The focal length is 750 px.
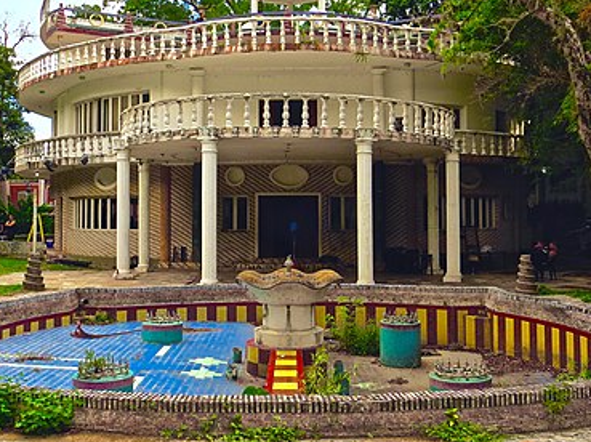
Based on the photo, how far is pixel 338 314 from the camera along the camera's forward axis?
1624 cm

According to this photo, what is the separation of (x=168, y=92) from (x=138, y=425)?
17864 mm

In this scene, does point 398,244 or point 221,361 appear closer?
point 221,361

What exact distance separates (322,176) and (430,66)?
5.00 meters

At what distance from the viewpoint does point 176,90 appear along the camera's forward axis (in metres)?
24.2

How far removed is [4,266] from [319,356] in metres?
19.0

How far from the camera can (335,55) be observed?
2240cm

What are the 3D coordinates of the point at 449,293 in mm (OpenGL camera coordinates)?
(3339, -1573, -16575)

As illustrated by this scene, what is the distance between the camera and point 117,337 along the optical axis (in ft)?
50.4

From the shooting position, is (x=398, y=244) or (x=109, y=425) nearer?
(x=109, y=425)

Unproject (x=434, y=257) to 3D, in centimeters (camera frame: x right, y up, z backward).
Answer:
(445, -114, -2431)

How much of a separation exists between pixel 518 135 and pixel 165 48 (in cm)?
1206

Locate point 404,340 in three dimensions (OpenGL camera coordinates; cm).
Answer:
(191, -209, -1343)

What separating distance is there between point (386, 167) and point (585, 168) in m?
6.27

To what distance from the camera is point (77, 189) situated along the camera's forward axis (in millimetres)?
27834

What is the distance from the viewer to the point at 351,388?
1155cm

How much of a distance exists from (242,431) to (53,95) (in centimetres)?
2418

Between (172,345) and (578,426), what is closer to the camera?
(578,426)

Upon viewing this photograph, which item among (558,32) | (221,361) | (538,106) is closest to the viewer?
(221,361)

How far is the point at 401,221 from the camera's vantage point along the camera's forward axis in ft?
84.2

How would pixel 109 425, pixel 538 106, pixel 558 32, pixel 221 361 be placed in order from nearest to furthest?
pixel 109 425 → pixel 221 361 → pixel 558 32 → pixel 538 106

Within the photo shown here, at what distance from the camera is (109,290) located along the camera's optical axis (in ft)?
55.4

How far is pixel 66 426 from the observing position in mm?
7741
